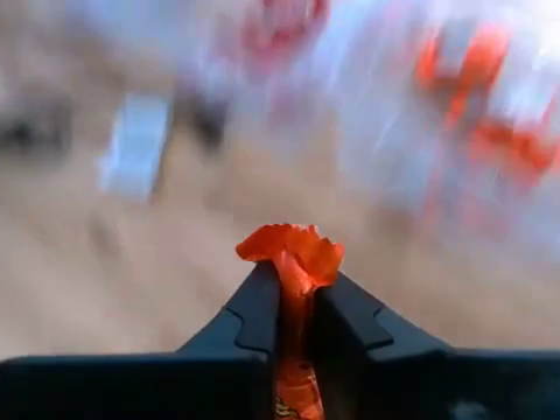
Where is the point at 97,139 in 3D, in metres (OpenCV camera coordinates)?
(-0.172, -0.067, 0.348)

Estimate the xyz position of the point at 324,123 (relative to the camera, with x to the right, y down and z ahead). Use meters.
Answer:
(0.039, -0.075, 0.333)

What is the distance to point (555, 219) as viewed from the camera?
296 millimetres

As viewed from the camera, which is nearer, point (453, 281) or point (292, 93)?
point (453, 281)

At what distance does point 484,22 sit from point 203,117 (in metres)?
0.26

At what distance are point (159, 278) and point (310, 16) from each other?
27.8 centimetres

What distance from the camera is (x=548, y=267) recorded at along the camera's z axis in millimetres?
287

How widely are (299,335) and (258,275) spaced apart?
0.02 metres

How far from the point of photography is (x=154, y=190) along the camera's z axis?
1.078 ft

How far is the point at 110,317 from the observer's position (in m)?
0.30

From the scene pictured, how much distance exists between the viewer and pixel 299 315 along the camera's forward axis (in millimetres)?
90

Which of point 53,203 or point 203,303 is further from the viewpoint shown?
point 53,203

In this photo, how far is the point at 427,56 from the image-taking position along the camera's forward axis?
34.0cm

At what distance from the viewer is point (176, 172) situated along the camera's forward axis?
13.06 inches

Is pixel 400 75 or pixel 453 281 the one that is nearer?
pixel 453 281

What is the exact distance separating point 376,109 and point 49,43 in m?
0.34

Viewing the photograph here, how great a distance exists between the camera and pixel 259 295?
0.08m
